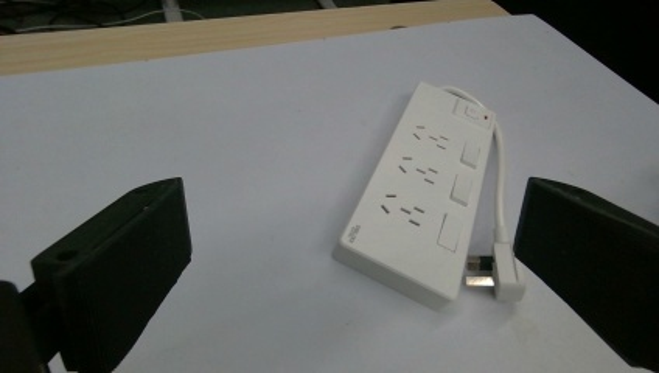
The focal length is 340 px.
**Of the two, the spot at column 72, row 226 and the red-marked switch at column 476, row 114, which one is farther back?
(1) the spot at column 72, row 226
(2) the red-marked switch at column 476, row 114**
(2) the red-marked switch at column 476, row 114

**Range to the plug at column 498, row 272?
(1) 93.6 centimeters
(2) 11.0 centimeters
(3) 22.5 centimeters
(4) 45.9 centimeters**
(3) 22.5 centimeters

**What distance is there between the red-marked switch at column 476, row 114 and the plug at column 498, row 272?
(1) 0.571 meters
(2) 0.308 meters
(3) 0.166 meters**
(3) 0.166 meters

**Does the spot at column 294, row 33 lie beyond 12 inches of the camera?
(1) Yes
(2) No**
(1) Yes

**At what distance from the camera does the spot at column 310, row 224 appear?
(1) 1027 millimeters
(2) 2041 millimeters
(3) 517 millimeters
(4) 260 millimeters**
(4) 260 millimeters

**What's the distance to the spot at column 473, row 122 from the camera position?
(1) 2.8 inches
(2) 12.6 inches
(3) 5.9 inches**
(2) 12.6 inches

